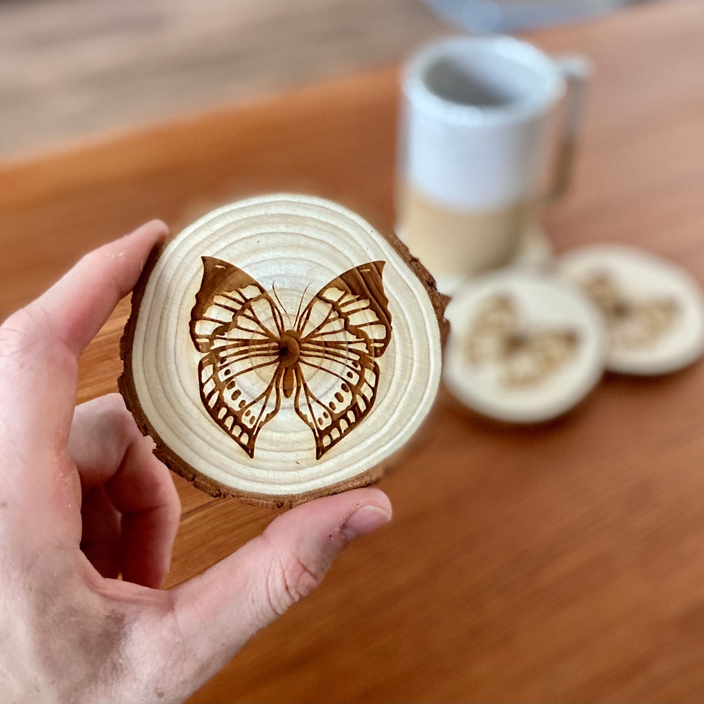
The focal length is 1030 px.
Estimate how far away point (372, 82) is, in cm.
66.7
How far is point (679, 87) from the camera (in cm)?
67.2
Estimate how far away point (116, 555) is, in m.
0.38
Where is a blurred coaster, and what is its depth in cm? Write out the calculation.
Position in the image: (523, 346)
Opposite edges: (450, 335), (604, 359)
Size in pixels = √((604 - 450)² + (359 - 335)²) = 156 px
Actual size ≈ 7.5 cm
Depth = focal length × actual size / size in pixels = 1030 × 7.5 / 156 = 49.5 cm
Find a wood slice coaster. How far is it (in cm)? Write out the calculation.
Position in the image: (282, 350)
Opposite edges: (122, 392), (443, 308)
Size in pixels = √((443 - 122)² + (392 - 308)²) = 332 px
Actual size ≈ 10.2 cm
Depth = focal length × actual size / size in pixels = 1030 × 10.2 / 332 = 31.6 cm
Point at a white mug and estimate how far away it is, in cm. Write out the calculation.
Position in the image: (479, 150)
Opposite edges: (439, 287), (513, 40)
Size in pixels = √((513 - 439)² + (287 - 40)²) = 258 px
Actual size ≈ 12.8 cm
Depth = focal length × actual size / size in pixels = 1030 × 12.8 / 258 = 51.1 cm
